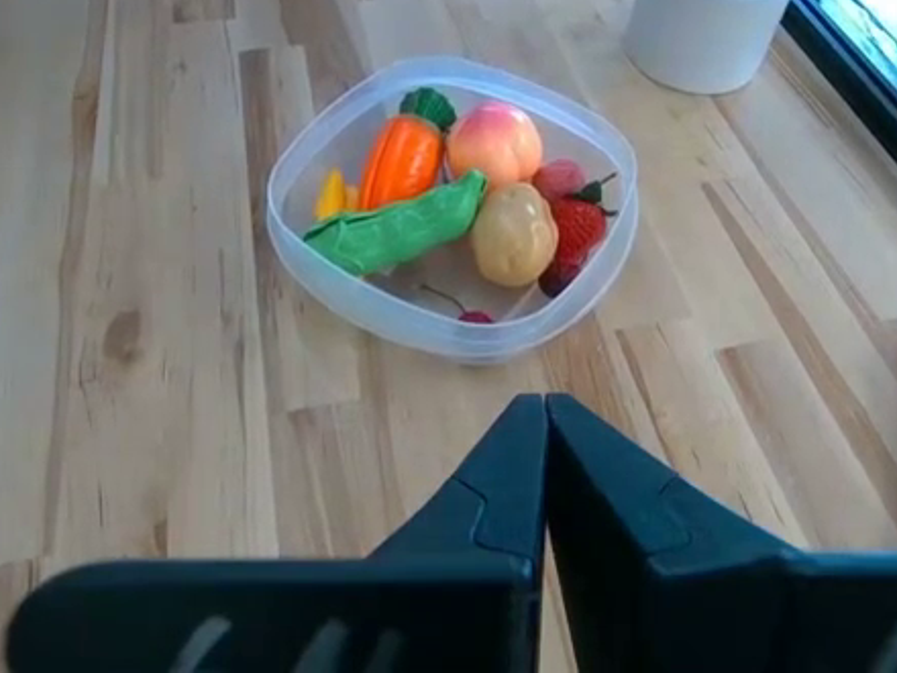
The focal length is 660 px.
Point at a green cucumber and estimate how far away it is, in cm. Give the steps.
Location: (396, 229)
Endpoints: (318, 256), (480, 206)
Apparent span = √((480 - 318)² + (256 - 206)²) = 170 px
Actual span ≈ 8.7 cm
Distance from the camera = focal length × actual span / apparent span = 660 × 8.7 / 170 = 33.8 cm
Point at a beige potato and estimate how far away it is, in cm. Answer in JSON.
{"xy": [514, 231], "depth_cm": 33.8}
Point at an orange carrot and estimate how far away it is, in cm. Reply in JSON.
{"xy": [400, 153], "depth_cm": 35.3}
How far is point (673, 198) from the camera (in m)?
0.418
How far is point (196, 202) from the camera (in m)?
0.380
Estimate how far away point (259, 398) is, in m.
0.314
